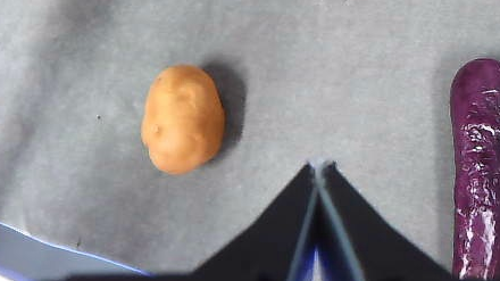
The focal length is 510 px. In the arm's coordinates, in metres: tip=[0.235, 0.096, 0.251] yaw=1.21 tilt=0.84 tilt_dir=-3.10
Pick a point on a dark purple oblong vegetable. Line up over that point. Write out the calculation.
Dark purple oblong vegetable: at (484, 165)
Going straight down, the gripper lands at: (456, 238)
Gap right in the picture ≈ 0.022 m
Gap up in the picture ≈ 0.040 m
Picture right, in the arm's axes = (cos(yaw), sin(yaw)) = (cos(1.21), sin(1.21)) = (0.353, 0.936)
Picture up, in the arm's axes = (-sin(yaw), cos(yaw)) = (-0.936, 0.353)
Move = gap right · picture right + gap up · picture up = 0.022 · (0.353, 0.936) + 0.040 · (-0.936, 0.353) = (-0.030, 0.035) m
New position = tip + move = (0.235, 0.096) + (-0.030, 0.035) = (0.205, 0.131) m
Distance to move = √((-0.030)² + 0.035²) = 0.046 m
Lined up already (within 0.02 m)? 0.046 ≥ 0.02, so no
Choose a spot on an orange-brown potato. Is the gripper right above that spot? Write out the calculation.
Orange-brown potato: at (183, 120)
Going straight down, the gripper lands at: (456, 238)
Gap right in the picture ≈ -0.197 m
Gap up in the picture ≈ 0.090 m
Picture right, in the arm's axes = (cos(yaw), sin(yaw)) = (cos(1.21), sin(1.21)) = (0.353, 0.936)
Picture up, in the arm's axes = (-sin(yaw), cos(yaw)) = (-0.936, 0.353)
Move = gap right · picture right + gap up · picture up = -0.197 · (0.353, 0.936) + 0.090 · (-0.936, 0.353) = (-0.154, -0.153) m
New position = tip + move = (0.235, 0.096) + (-0.154, -0.153) = (0.081, -0.057) m
Distance to move = √((-0.154)² + (-0.153)²) = 0.217 m
Lined up (within 0.02 m)? 0.217 ≥ 0.02, so no
